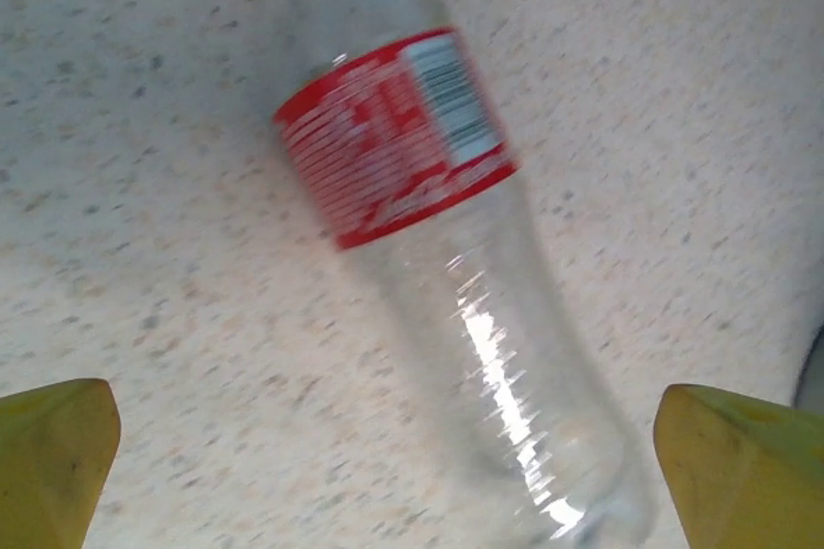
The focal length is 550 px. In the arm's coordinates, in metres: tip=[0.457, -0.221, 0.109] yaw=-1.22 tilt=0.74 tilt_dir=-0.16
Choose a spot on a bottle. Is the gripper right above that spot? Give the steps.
Bottle: pixel (391, 133)
Going straight down, the gripper lands at: (268, 357)
Error right in the image: about 0.023 m
Error up in the image: about 0.065 m
Image right, in the arm's axes = (cos(yaw), sin(yaw)) = (cos(-1.22), sin(-1.22)) = (0.344, -0.939)
Image up, in the arm's axes = (-sin(yaw), cos(yaw)) = (0.939, 0.344)
Move = error right * image right + error up * image up = 0.023 * (0.344, -0.939) + 0.065 * (0.939, 0.344) = (0.069, 0.001) m
New position = tip + move = (0.457, -0.221) + (0.069, 0.001) = (0.526, -0.220) m
Distance to move = sqrt(0.069^2 + 0.001^2) = 0.069 m
Lined up (within 0.02 m)? 0.069 >= 0.02, so no
